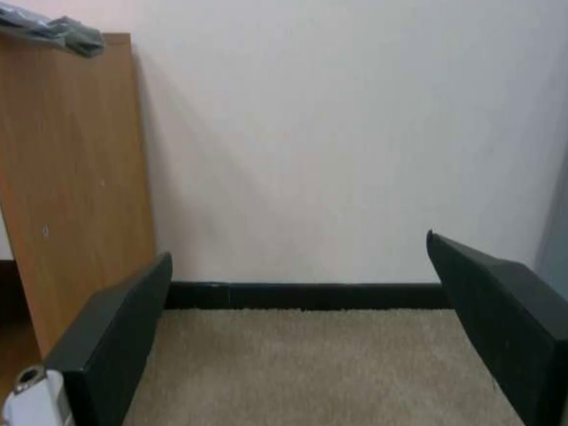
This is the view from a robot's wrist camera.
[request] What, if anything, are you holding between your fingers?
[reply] Nothing
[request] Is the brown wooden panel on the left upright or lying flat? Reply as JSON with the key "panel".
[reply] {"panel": "upright"}
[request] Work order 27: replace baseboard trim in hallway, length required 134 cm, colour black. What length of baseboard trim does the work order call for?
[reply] 134 cm
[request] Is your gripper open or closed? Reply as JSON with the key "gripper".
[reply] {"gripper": "open"}
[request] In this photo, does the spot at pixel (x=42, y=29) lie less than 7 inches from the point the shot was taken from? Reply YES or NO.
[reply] NO
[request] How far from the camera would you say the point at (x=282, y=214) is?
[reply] around 25.8 inches
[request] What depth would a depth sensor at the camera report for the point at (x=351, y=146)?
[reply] around 24.3 inches
